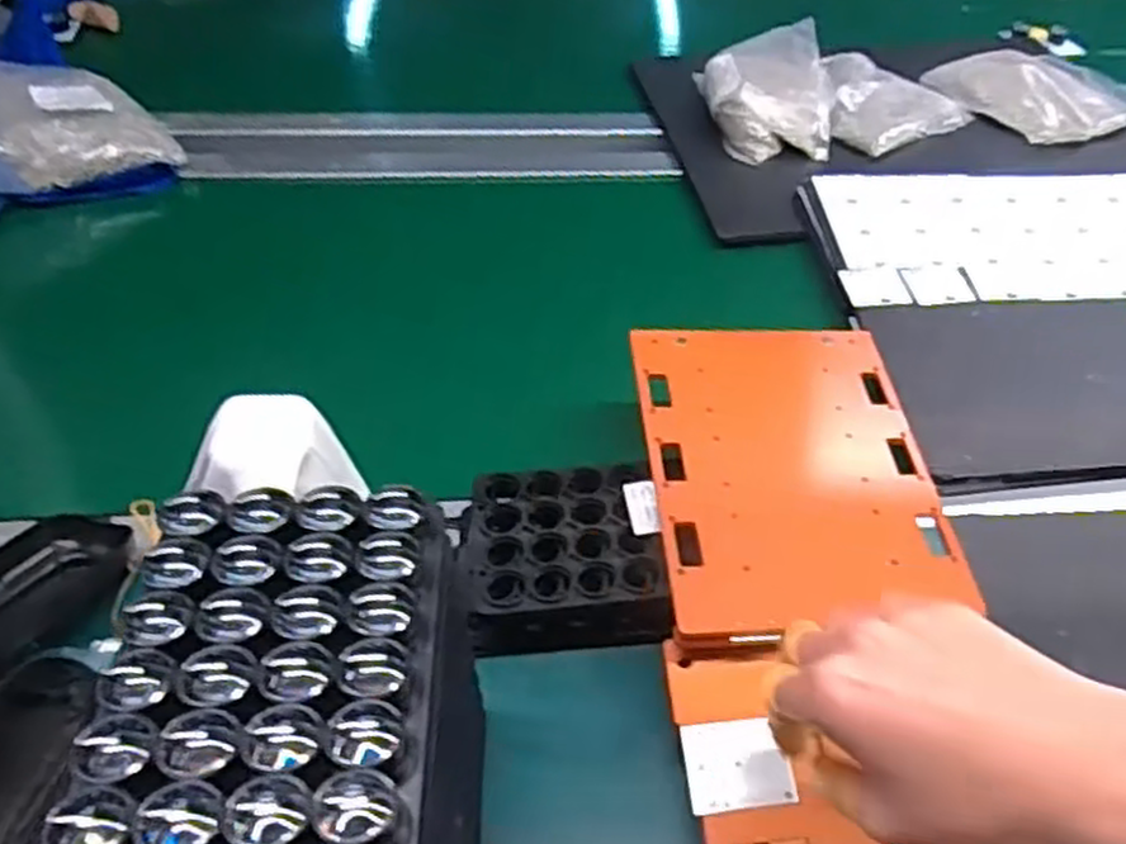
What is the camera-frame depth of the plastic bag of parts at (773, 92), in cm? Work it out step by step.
Edges: (764, 32), (764, 162)
Actual span parallel to the image plane ~ 12.4 cm
Span in the image = 162 - 32 = 130 px
Focal length ~ 920 px
Depth = focal length * actual span / span in the image = 920 * 12.4 / 130 = 87.8 cm
